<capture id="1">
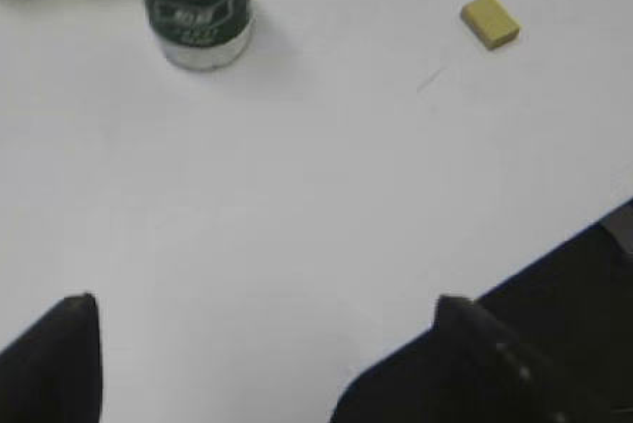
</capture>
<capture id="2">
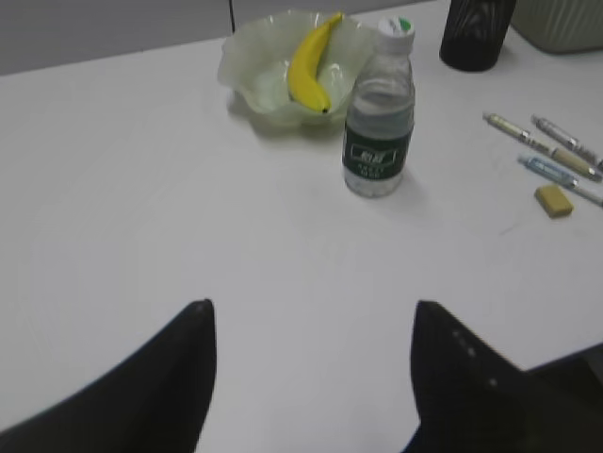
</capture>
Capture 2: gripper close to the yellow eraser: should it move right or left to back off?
Left.
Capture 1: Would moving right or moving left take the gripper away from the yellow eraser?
Left.
